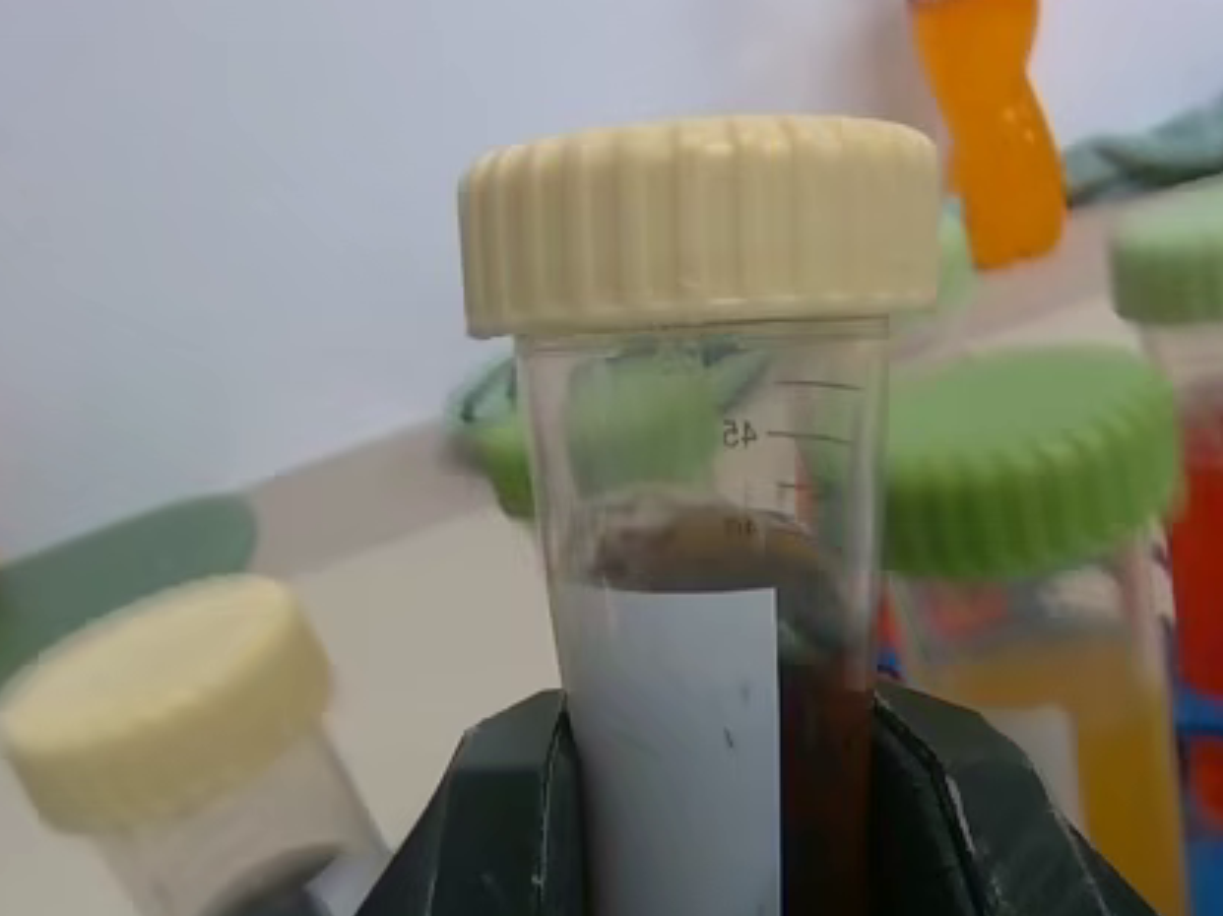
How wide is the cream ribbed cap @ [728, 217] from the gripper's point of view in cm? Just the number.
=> 1.2
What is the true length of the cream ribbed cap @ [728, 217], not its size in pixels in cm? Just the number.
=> 3.2
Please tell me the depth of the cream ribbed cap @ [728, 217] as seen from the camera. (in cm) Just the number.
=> 7.1
